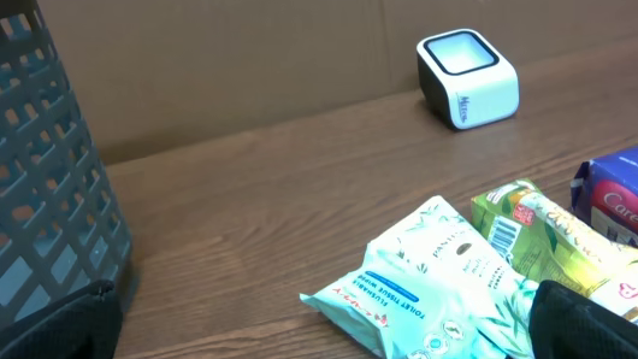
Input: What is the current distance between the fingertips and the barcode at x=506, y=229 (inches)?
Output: 9.3 in
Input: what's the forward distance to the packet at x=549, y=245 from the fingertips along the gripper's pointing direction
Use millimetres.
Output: 133 mm
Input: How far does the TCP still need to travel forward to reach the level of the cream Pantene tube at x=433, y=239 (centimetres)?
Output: 16.8 cm
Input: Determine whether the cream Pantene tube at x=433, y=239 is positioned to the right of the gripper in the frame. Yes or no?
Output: yes
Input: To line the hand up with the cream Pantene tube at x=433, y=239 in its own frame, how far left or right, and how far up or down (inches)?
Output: right by 3.4 in and down by 4.2 in
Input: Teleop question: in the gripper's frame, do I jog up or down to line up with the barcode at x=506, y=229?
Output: down
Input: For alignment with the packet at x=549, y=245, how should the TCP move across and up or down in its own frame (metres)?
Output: right by 0.151 m and down by 0.087 m
